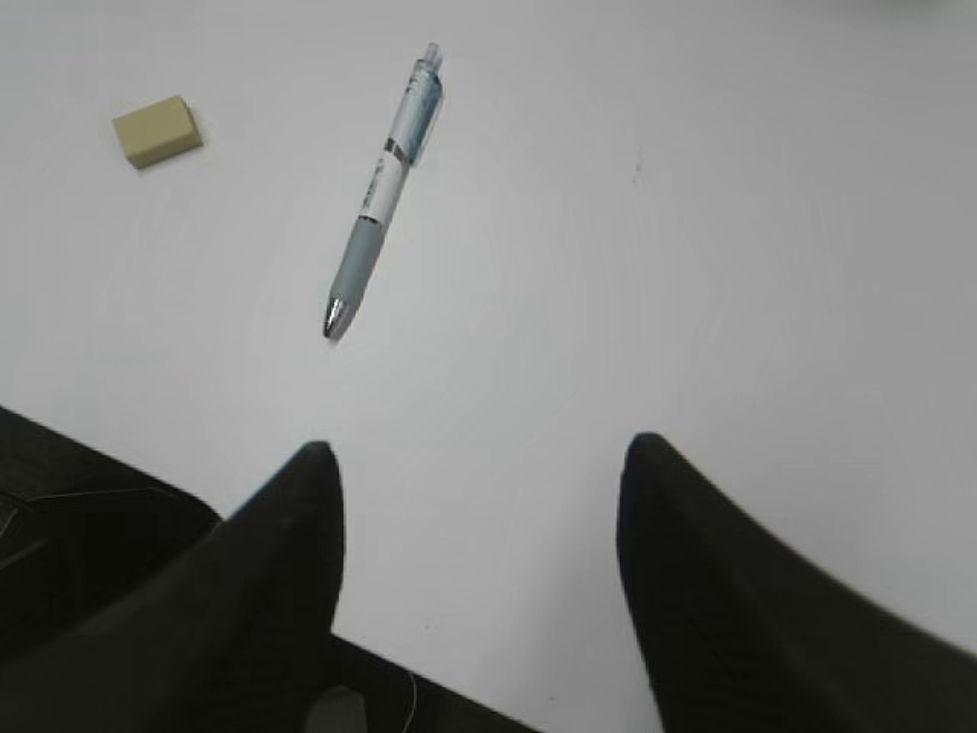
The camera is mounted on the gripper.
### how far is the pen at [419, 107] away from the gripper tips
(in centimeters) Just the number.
25.4

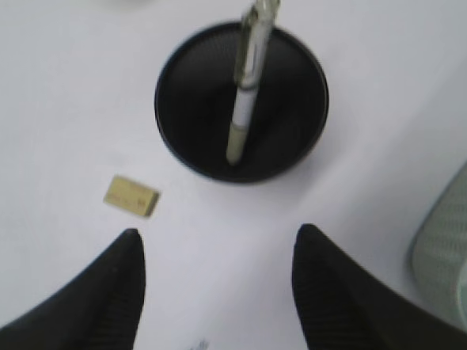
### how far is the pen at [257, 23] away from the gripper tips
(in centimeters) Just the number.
10.7

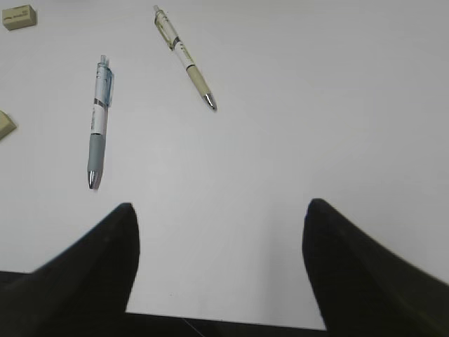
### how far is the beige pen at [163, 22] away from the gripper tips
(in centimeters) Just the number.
32.0

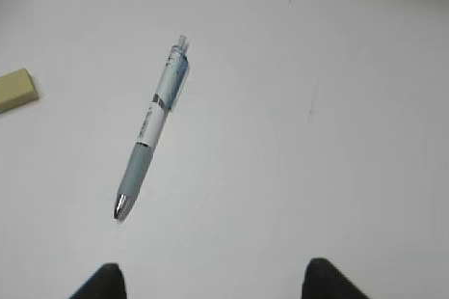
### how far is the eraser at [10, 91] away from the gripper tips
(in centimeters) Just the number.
27.6

